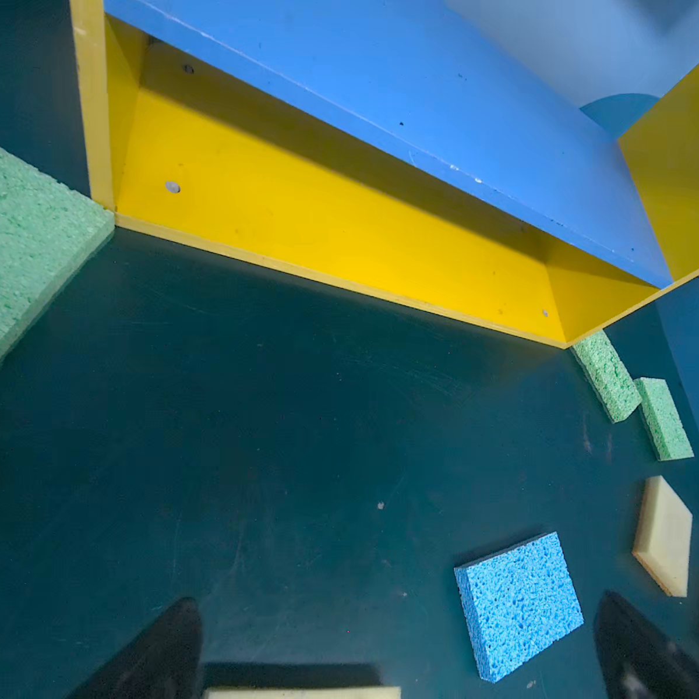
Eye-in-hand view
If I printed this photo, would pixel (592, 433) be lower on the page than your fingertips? No.
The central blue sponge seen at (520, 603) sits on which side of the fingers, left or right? The answer is right.
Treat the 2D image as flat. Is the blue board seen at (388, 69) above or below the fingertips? In the 2D image, the blue board seen at (388, 69) is above the fingertips.
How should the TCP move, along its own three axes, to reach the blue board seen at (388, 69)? Using the gripper's own axes, the move from the fingertips to the blue board seen at (388, 69) is 1 mm left, 143 mm up and 247 mm forward.
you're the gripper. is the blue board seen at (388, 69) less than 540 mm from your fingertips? yes
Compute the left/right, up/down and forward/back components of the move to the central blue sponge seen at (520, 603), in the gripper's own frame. Move 105 mm right, 208 mm down and 150 mm forward.
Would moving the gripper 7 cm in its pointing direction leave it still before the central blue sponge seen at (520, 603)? yes
